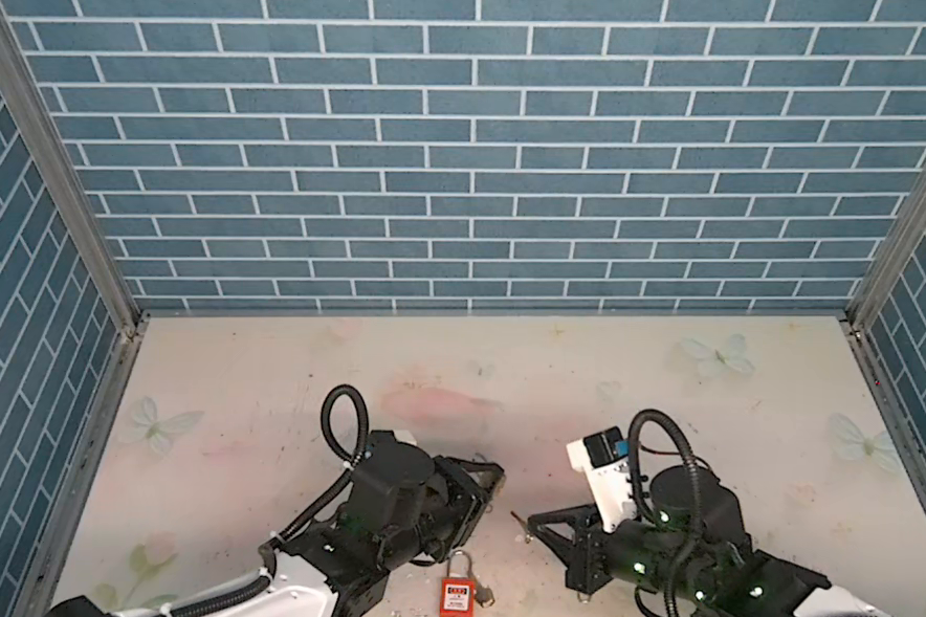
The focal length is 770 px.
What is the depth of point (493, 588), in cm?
94.1
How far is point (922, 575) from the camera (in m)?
0.960
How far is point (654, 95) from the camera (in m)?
0.984
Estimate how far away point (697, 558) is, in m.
0.627
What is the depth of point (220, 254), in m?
1.184
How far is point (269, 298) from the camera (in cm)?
125.3
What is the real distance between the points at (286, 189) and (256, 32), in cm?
22.2
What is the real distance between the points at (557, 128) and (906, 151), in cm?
48.2
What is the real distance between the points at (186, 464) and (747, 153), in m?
0.880
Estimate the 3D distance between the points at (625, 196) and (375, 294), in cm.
42.1
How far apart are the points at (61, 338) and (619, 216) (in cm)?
81.7
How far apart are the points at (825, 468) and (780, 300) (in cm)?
32.7
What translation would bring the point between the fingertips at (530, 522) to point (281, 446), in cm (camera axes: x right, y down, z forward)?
-32.5, -5.6, 27.4
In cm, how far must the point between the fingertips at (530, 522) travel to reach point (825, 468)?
50.5
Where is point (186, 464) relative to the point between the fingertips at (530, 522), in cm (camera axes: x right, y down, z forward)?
-45.4, -3.2, 26.8
